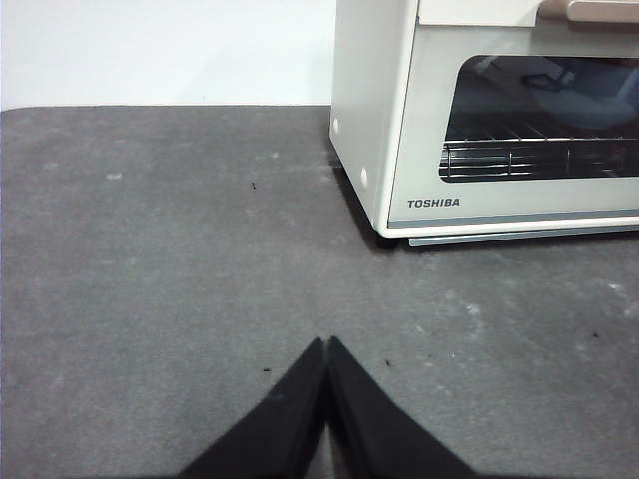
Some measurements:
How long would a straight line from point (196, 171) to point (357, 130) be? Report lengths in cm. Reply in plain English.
They're about 20.7 centimeters apart.

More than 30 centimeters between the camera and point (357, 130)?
Yes

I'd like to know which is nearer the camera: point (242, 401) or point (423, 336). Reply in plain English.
Going with point (242, 401).

